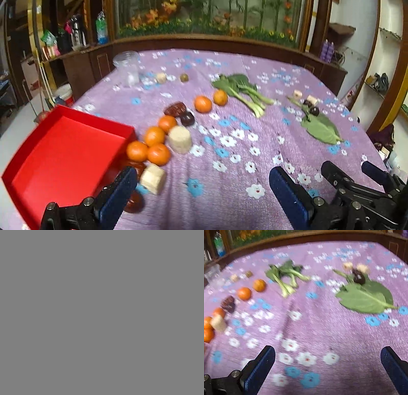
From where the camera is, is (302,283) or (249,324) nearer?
(249,324)

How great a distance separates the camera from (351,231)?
3.275ft

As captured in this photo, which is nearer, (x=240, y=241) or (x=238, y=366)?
(x=238, y=366)

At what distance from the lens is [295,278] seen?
33.3 centimetres

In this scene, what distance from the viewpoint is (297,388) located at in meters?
0.14

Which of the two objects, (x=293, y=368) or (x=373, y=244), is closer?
(x=293, y=368)

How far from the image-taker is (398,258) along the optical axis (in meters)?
0.36

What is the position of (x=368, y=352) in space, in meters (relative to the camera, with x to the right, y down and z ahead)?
(0.086, 0.057, 0.158)

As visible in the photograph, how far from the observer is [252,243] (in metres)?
1.16

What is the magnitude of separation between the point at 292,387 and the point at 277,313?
0.14 metres

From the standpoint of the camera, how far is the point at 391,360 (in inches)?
2.96

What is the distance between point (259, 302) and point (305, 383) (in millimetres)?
208

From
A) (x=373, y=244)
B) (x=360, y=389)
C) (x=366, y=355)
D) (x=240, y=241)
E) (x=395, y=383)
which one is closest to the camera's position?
(x=395, y=383)

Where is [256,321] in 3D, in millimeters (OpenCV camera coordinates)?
(-101, 17, 243)

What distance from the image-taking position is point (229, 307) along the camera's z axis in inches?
10.74

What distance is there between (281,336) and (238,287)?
0.910 ft

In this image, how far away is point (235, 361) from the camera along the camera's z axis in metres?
0.18

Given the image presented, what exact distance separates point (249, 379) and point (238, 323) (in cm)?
21.1

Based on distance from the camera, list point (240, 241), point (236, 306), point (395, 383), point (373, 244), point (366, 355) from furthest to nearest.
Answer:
point (240, 241), point (373, 244), point (236, 306), point (366, 355), point (395, 383)

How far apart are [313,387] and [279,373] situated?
0.05 m

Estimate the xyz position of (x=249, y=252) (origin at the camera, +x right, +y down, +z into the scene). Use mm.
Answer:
(-642, -648, 1194)

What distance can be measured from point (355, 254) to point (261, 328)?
413 mm

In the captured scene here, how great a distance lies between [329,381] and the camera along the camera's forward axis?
142 millimetres
